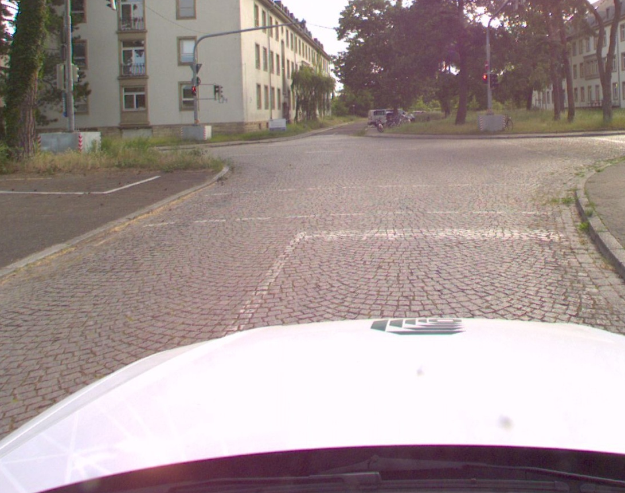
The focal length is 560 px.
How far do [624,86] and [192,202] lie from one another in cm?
6529

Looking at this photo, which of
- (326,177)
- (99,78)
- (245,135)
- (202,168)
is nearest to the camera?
(326,177)

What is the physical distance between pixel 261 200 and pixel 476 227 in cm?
449

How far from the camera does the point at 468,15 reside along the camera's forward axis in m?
34.6

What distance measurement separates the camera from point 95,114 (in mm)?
44832

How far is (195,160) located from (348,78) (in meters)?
35.8

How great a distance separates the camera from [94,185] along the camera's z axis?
45.3ft

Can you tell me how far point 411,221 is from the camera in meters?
7.62

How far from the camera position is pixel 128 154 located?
19270 mm

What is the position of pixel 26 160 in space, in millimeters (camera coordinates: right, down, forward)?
(-8115, -2596, 17623)

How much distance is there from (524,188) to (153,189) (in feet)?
25.8

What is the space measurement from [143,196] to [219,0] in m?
34.5

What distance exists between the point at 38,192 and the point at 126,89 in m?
35.9

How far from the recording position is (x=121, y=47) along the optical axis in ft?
143

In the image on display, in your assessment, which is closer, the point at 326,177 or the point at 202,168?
the point at 326,177

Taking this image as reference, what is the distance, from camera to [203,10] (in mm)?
41916

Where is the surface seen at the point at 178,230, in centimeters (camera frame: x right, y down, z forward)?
(-182, -27, 842)

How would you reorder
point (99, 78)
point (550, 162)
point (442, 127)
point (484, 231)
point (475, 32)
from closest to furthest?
point (484, 231), point (550, 162), point (475, 32), point (442, 127), point (99, 78)

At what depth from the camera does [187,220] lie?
9.16m

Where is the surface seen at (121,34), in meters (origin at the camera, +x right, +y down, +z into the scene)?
(-14.53, -15.97, 43.15)

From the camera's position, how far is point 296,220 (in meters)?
8.30

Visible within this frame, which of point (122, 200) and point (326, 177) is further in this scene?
point (326, 177)

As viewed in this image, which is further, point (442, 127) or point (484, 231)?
point (442, 127)
